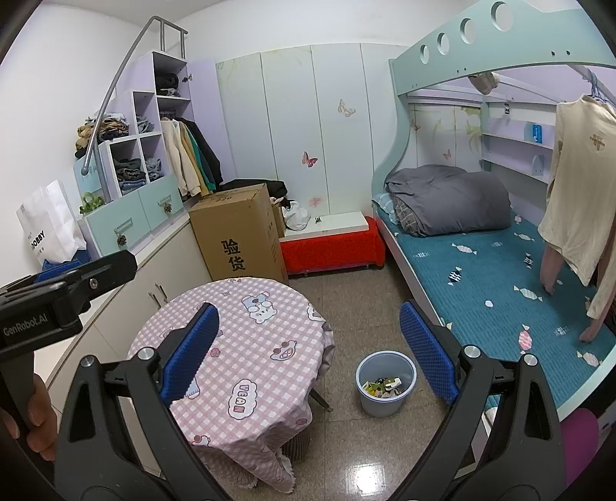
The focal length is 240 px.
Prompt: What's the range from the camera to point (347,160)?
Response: From where the picture was taken, point (347,160) is about 185cm away.

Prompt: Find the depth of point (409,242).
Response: Point (409,242) sits 135cm from the camera.

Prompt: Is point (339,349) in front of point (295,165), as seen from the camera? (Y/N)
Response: Y

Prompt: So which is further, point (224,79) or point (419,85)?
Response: For point (224,79) versus point (419,85), the deeper object is point (224,79).

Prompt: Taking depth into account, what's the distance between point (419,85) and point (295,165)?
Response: A string stretched from point (419,85) to point (295,165) would measure 115cm.

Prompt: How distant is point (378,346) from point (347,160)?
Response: A straight line from point (347,160) to point (378,346) would be 140cm long.

